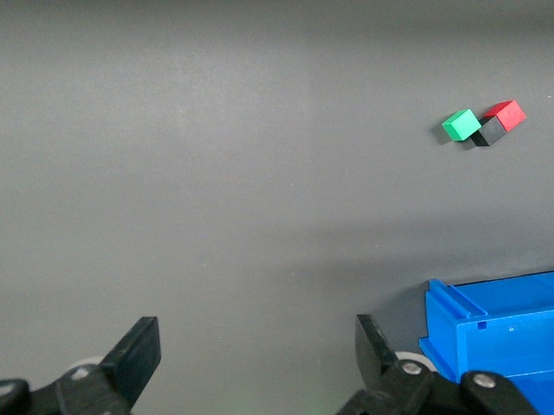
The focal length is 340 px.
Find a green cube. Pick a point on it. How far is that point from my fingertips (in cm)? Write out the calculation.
Where the fingertips would meet: pixel (258, 337), depth ≈ 16.4 cm
Green cube: pixel (462, 124), depth ≈ 52.2 cm
Ahead = object depth − fingertip depth = 52.2 − 16.4 = 35.8 cm
Right of the fingertips ≈ 29.7 cm
Down from the fingertips ≈ -19.8 cm
Distance = √(ahead² + right² + down²) = √(35.8² + 29.7² + (-19.8)²) = 50.6 cm
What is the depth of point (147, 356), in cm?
13.7
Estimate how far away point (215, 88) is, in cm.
54.2
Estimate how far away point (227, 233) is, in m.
0.588
